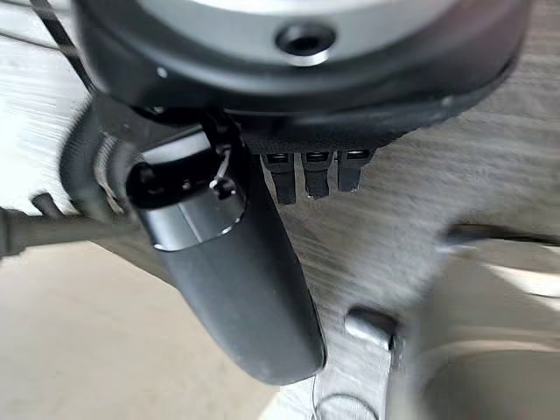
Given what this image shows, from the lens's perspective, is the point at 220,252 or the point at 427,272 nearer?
the point at 220,252

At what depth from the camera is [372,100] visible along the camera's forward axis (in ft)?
0.17

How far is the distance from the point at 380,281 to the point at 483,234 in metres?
0.22

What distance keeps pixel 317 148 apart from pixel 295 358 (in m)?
0.06

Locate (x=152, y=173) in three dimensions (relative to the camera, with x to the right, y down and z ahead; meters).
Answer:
(-0.030, -0.011, 0.062)

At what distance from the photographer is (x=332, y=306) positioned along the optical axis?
65.0 cm

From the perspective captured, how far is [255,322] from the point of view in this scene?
0.07m

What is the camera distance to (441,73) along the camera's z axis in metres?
0.05

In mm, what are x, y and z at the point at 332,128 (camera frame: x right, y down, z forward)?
(12, -22, 62)

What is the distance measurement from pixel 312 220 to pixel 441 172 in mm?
283

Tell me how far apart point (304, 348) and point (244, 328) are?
21 millimetres

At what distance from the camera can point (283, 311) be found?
72mm

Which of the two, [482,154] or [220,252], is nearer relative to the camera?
[220,252]

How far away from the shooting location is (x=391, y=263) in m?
0.58

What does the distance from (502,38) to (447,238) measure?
22.29 inches

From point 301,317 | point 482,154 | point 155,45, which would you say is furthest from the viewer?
point 482,154

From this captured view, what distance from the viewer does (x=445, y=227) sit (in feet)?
1.71

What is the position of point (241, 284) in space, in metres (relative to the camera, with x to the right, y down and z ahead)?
(-0.010, 0.016, 0.065)

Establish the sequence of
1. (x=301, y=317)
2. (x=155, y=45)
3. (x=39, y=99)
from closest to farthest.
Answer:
(x=155, y=45), (x=301, y=317), (x=39, y=99)

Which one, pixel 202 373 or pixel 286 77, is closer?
pixel 286 77

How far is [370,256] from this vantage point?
594mm

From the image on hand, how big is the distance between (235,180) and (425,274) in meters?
0.59

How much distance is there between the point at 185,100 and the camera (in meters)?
0.05
